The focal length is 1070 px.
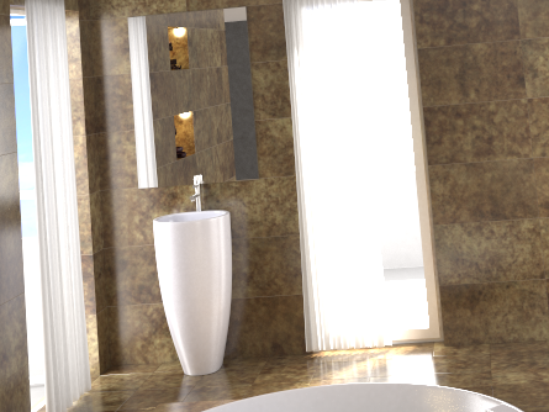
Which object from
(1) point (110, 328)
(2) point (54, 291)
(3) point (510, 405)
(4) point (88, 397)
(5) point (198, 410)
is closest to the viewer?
(3) point (510, 405)

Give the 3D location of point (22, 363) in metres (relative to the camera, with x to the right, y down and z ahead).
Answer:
(-1.26, 0.75, 5.84)

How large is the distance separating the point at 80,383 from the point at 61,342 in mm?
396

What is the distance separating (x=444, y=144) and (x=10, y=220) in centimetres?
256

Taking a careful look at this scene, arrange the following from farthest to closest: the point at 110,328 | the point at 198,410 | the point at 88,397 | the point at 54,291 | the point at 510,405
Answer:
the point at 110,328
the point at 88,397
the point at 54,291
the point at 198,410
the point at 510,405

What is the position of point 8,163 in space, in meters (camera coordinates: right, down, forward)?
(-1.36, -0.23, 5.66)

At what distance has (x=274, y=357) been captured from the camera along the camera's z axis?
272 inches

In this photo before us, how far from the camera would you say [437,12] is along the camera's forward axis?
6.45m

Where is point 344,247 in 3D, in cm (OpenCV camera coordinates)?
(43, 24, 675)

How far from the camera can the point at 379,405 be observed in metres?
5.39

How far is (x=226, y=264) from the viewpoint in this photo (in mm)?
6603

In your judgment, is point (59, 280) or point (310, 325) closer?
point (59, 280)

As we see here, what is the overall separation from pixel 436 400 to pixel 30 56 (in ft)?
8.96

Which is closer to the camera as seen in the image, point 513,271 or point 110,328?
point 513,271

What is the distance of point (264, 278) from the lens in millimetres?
6874

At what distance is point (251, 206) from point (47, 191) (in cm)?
135

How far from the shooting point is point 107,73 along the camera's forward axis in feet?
22.6

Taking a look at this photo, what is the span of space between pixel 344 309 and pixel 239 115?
133 cm

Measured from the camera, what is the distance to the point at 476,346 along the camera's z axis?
6.66 meters

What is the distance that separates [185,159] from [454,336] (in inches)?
76.9

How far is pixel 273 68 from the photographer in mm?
6681

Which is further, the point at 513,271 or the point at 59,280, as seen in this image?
the point at 513,271

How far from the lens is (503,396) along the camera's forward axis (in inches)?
209
